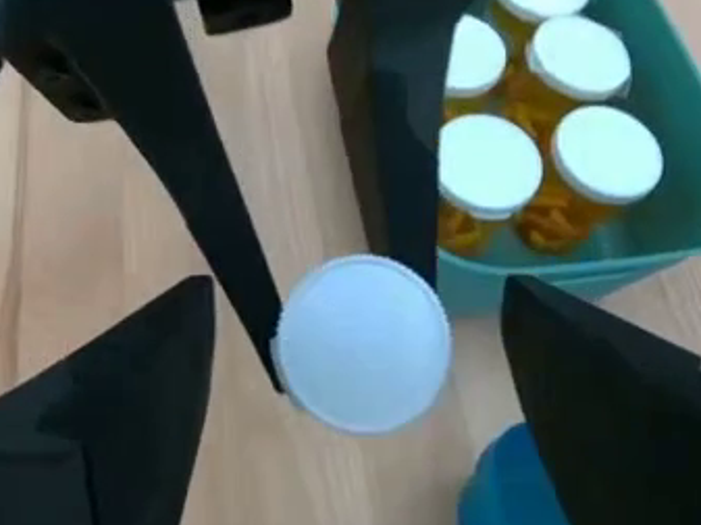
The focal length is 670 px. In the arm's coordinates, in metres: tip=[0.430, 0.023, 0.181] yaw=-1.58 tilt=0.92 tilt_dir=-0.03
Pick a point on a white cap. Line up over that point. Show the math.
White cap: pixel (362, 344)
Where the gripper would land: (357, 298)
Gap right in the picture ≈ 0.000 m
Gap up in the picture ≈ -0.009 m
Picture right, in the arm's axes = (cos(yaw), sin(yaw)) = (cos(-1.58), sin(-1.58)) = (-0.009, -1.000)
Picture up, in the arm's axes = (-sin(yaw), cos(yaw)) = (1.000, -0.009)
Move = gap right × picture right + gap up × picture up = 0.000 × (-0.009, -1.000) + (-0.009) × (1.000, -0.009) = (-0.009, 0.000) m
New position = tip + move = (0.430, 0.023) + (-0.009, 0.000) = (0.421, 0.023) m
Distance to move = √((-0.009)² + 0.000²) = 0.009 m
Lined up before the move (within 0.02 m)? 0.009 < 0.02, so yes
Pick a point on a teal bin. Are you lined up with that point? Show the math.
Teal bin: pixel (674, 151)
Where the gripper would land: (357, 298)
Gap right in the picture ≈ 0.161 m
Gap up in the picture ≈ 0.126 m
Picture right, in the arm's axes = (cos(yaw), sin(yaw)) = (cos(-1.58), sin(-1.58)) = (-0.009, -1.000)
Picture up, in the arm's axes = (-sin(yaw), cos(yaw)) = (1.000, -0.009)
Move = gap right × picture right + gap up × picture up = 0.161 × (-0.009, -1.000) + 0.126 × (1.000, -0.009) = (0.125, -0.162) m
New position = tip + move = (0.430, 0.023) + (0.125, -0.162) = (0.555, -0.139) m
Distance to move = √(0.125² + (-0.162)²) = 0.205 m
Lined up (within 0.02 m)? 0.205 ≥ 0.02, so no
